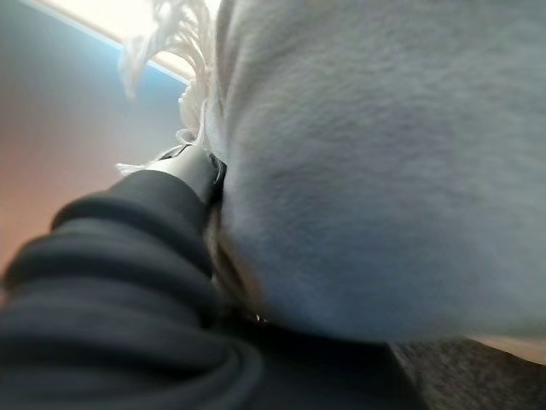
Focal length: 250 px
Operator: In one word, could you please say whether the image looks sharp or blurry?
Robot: Blurry
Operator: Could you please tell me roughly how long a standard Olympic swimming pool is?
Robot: A standard Olympic swimming pool is 50 metres long.
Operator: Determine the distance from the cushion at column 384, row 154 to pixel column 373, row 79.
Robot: 0.6 in
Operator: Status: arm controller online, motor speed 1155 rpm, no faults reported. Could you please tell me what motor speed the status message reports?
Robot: The reported motor speed is 1155 rpm.
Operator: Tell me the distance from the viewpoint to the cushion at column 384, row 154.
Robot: 2.0 in
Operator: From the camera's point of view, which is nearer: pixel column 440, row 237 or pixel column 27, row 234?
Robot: Pixel column 440, row 237
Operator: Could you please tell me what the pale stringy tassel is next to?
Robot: The large grey fabric object
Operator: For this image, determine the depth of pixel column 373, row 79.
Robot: 2.0 in
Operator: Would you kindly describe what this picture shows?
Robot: A close-up, slightly blurry view shows a large soft grey fabric object with a pale stringy tassel beside it, and a dark ridged part with a grey tip in the foreground.
